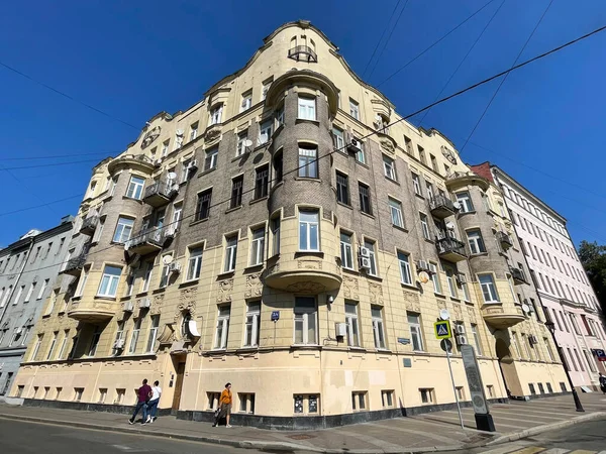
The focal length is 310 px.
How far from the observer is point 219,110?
24688 millimetres

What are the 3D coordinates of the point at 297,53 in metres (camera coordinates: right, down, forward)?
(-0.39, -12.22, 22.03)

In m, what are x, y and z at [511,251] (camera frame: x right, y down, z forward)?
(21.25, 2.52, 31.81)

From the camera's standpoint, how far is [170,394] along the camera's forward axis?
1583cm

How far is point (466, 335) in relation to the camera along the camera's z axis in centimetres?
2033

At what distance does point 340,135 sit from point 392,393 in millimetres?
15533

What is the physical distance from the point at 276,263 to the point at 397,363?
316 inches

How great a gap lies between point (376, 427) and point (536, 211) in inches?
1798

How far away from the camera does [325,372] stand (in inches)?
503

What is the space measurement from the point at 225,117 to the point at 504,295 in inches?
970

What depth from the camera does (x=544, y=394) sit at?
23625 mm

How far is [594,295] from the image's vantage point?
154ft

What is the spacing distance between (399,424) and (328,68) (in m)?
22.5

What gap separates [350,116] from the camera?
872 inches

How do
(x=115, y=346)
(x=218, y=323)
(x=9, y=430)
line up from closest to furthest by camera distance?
(x=9, y=430)
(x=218, y=323)
(x=115, y=346)

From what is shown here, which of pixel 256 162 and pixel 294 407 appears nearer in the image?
pixel 294 407

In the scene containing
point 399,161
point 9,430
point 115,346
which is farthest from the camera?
point 399,161

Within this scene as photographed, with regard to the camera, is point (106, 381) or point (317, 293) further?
point (106, 381)

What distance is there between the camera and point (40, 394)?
21391mm

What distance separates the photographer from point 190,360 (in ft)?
50.8

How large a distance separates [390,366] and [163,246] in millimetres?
15634

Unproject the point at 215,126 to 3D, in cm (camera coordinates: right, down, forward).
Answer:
(-648, -746, 2317)

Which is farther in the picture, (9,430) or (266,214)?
(266,214)
